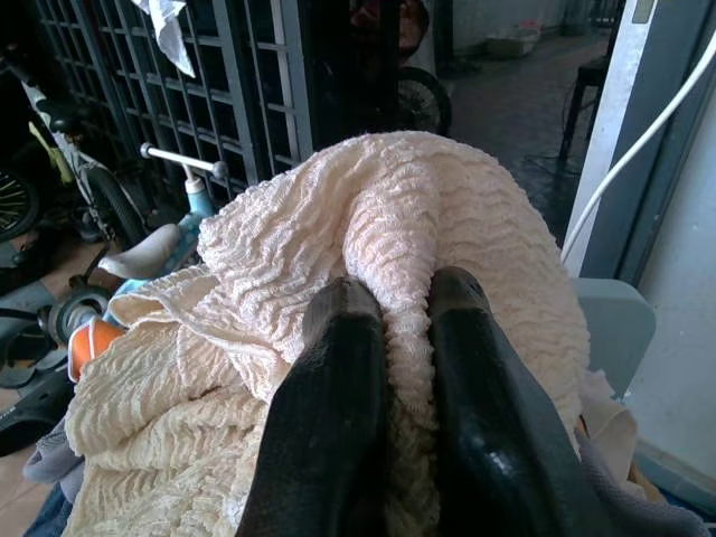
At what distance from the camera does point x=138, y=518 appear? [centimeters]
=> The depth is 10.7 cm.
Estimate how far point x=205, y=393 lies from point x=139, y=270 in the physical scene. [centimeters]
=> Around 118.0 cm, point to point.
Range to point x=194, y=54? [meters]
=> Estimated at 1.235 m.
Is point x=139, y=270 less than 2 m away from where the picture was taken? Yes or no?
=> yes
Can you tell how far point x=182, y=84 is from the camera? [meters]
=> 1.332 m from the camera.
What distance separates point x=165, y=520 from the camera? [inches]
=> I'd estimate 4.0 in.
